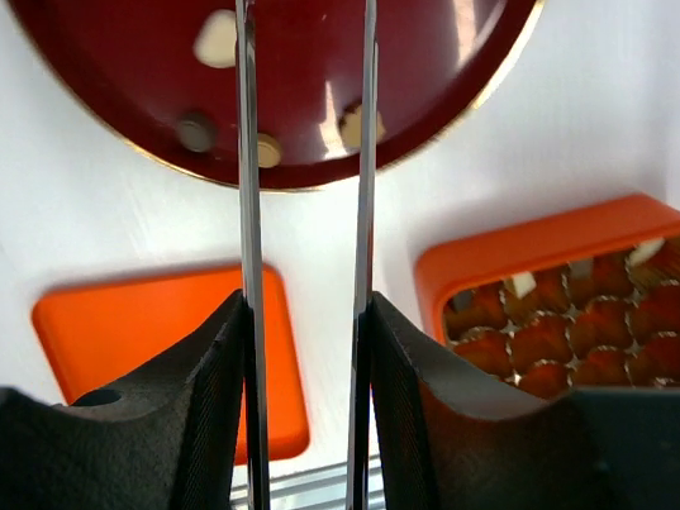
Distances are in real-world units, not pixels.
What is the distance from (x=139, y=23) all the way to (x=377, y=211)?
190mm

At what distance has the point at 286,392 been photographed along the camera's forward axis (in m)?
0.41

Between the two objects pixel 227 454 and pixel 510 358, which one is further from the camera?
pixel 510 358

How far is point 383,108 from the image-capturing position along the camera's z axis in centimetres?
31.3

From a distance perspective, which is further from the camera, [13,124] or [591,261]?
[591,261]

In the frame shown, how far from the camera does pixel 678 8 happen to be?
1.009ft

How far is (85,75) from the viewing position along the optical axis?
0.28 meters

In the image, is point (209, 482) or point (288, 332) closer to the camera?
point (209, 482)

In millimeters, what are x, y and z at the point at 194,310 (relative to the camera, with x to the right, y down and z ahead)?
(-108, 41, 366)

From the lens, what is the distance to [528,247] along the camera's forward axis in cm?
33.0

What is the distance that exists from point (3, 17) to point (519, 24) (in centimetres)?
29.8

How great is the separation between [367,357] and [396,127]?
0.21m

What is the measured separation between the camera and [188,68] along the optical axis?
0.963 feet

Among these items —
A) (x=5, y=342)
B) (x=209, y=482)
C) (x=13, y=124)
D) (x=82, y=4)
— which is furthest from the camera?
(x=5, y=342)

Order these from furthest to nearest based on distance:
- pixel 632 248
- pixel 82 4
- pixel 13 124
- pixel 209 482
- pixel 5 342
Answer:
1. pixel 5 342
2. pixel 632 248
3. pixel 13 124
4. pixel 82 4
5. pixel 209 482

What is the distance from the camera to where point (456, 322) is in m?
0.35

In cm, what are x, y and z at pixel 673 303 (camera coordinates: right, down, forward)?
(22.9, 3.3, 35.0)

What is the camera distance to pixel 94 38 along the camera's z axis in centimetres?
28.1

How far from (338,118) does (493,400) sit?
0.864 feet

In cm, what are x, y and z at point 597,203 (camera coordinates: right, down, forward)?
(18.3, -3.7, 36.0)

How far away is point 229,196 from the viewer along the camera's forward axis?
33.3cm

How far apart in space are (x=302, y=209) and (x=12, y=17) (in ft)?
0.65

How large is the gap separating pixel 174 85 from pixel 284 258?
0.14m
